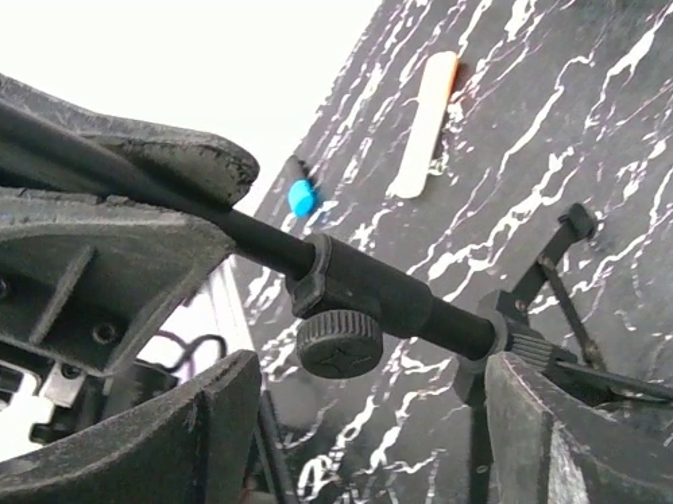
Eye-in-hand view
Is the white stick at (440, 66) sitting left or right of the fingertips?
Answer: Right.
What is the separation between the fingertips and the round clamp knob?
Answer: 13 millimetres.
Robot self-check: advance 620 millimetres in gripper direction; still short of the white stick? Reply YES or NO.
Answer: NO.
